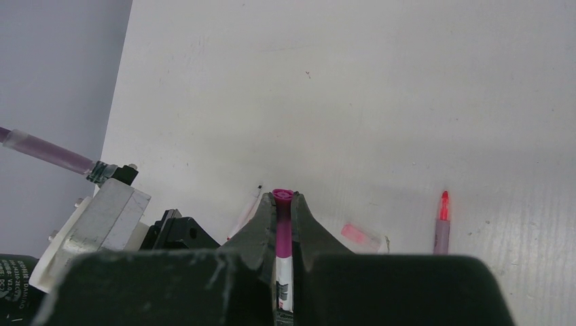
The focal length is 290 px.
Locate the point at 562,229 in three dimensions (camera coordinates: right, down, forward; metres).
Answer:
(0.204, 0.048, 0.217)

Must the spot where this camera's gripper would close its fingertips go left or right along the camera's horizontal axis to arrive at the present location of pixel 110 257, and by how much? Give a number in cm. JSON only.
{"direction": "left", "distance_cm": 2.0}

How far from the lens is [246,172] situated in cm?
39.1

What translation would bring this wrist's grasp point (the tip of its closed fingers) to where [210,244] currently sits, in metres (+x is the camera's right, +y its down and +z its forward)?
(-0.055, 0.039, 0.060)

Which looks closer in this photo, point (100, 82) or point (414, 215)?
point (414, 215)

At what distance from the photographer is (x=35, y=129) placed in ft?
1.966

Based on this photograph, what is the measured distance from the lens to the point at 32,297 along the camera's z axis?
0.176 m

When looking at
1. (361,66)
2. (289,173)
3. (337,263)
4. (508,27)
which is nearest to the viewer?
(337,263)

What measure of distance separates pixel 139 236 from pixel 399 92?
0.263 metres

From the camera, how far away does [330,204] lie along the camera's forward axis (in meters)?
0.320

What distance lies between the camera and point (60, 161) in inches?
6.14

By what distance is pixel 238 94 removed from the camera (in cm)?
41.9

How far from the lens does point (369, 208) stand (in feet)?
0.974

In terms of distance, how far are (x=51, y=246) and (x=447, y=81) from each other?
1.034ft

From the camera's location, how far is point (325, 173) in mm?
328

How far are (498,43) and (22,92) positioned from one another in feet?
2.557

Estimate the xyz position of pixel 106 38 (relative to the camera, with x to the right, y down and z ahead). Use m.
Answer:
(-0.430, -0.300, 0.685)

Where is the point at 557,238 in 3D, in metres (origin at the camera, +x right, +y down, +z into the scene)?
(0.201, 0.055, 0.218)

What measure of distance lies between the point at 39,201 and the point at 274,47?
0.610 meters

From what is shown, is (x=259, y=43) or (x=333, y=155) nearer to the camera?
(x=333, y=155)

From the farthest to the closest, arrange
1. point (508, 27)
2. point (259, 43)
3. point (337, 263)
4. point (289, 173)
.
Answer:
point (259, 43) → point (289, 173) → point (508, 27) → point (337, 263)

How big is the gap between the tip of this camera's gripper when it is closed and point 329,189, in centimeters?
18.0

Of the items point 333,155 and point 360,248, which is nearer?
point 360,248

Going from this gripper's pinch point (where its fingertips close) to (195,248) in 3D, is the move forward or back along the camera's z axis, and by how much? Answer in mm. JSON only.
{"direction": "forward", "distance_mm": 46}

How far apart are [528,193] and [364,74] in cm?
18.5

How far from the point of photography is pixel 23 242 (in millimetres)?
610

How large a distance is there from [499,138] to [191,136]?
0.396 m
